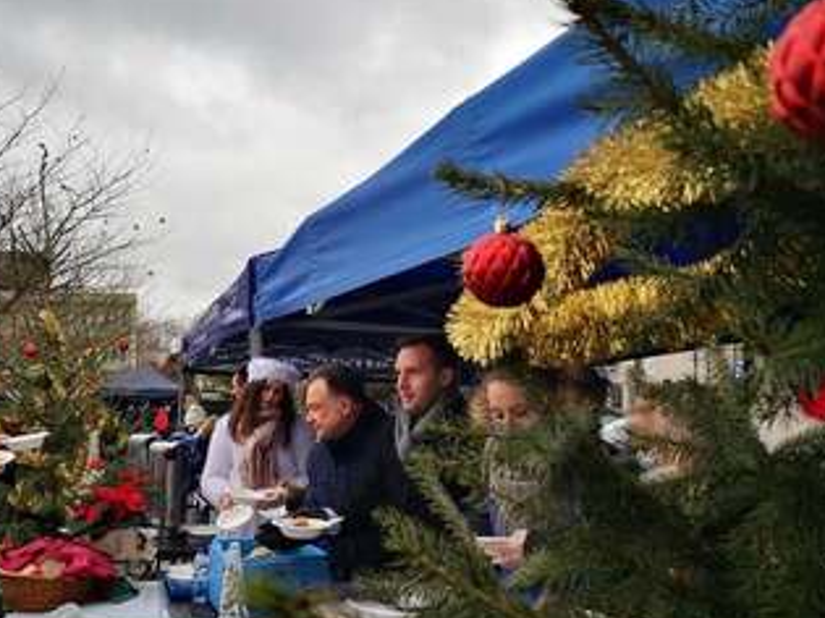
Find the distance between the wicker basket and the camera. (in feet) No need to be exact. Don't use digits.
Sixteen feet
